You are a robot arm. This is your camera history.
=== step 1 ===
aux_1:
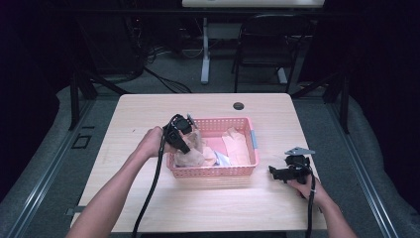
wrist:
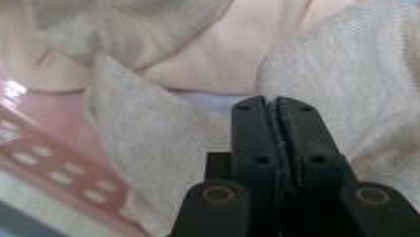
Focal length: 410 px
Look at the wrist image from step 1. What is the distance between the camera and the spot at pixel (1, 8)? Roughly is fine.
It's about 182 millimetres away.
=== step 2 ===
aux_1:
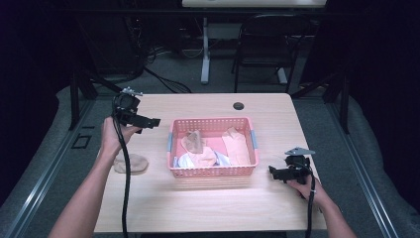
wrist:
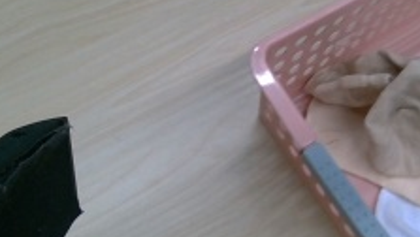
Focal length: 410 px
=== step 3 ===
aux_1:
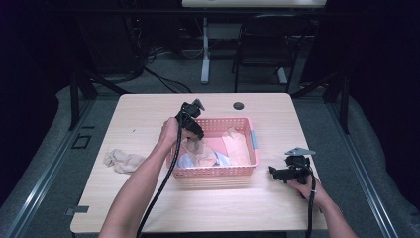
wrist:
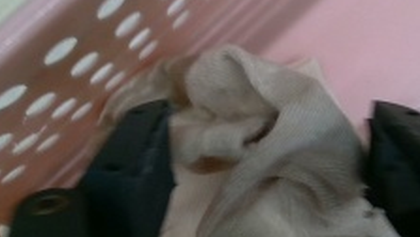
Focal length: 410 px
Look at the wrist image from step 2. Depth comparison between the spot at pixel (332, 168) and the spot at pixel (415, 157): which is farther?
Farther: the spot at pixel (415, 157)
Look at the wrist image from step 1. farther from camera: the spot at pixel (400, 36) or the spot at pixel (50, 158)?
The more distant is the spot at pixel (50, 158).
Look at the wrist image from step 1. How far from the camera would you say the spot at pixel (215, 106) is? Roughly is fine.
About 189 millimetres.
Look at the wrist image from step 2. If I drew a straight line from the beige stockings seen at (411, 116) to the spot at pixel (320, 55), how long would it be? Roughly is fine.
Just about 72 millimetres.
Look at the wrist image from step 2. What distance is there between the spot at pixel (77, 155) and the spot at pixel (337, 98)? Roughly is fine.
About 188 millimetres apart.
